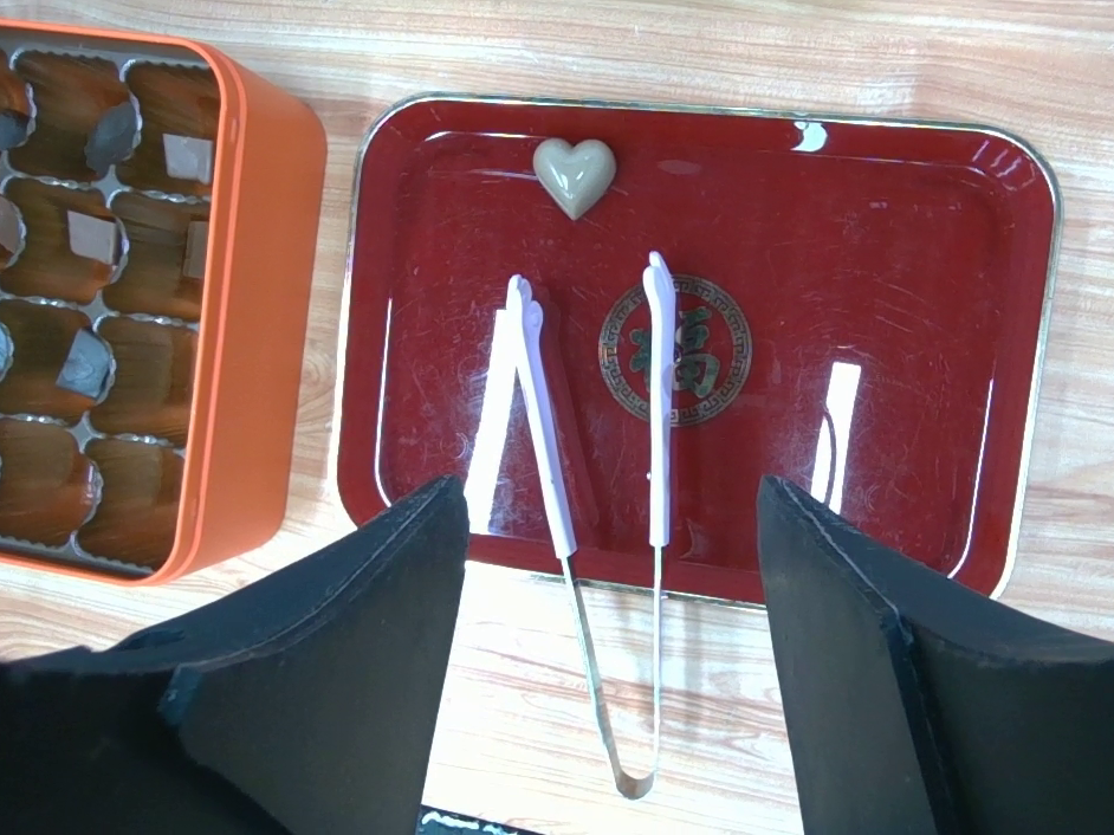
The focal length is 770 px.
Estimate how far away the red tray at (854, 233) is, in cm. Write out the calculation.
Physical size: about 25.1 cm
Edges: (348, 331), (1036, 374)
Size in the image = sqrt((1036 - 348)^2 + (374 - 331)^2) = 689 px
Depth = focal length * physical size / size in the image = 770 * 25.1 / 689 = 28.1 cm
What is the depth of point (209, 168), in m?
0.27
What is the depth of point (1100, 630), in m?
0.26
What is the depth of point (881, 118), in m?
0.25
